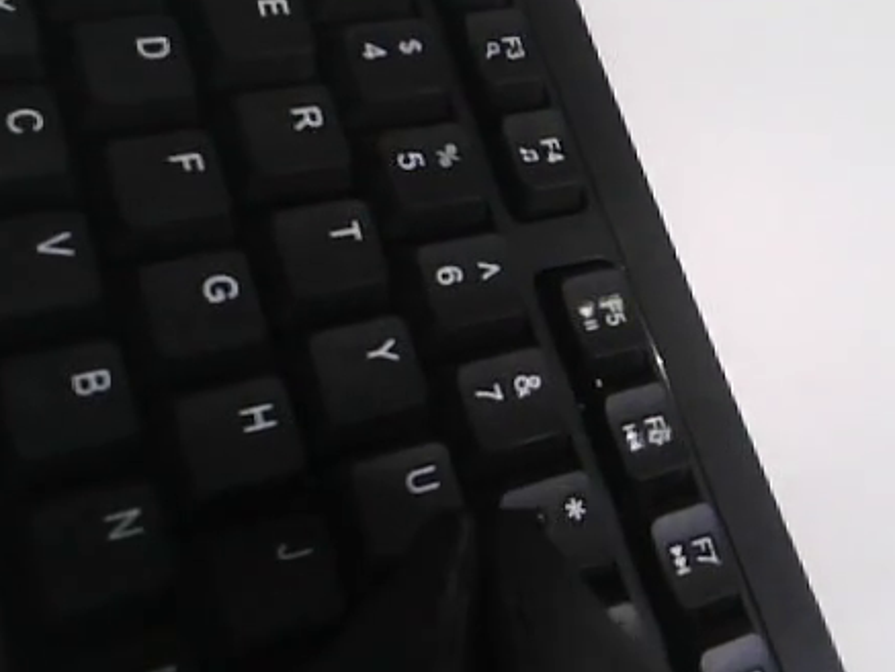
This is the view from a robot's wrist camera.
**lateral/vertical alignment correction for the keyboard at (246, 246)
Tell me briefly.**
Correction is 0.033 m to the left and 0.038 m up.

